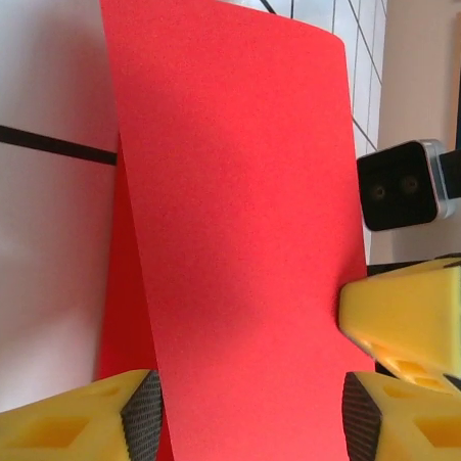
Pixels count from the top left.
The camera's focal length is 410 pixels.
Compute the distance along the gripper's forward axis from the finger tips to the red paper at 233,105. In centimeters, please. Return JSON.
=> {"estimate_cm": 4.8}
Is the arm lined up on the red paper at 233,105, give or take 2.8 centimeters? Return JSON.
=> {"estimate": false}
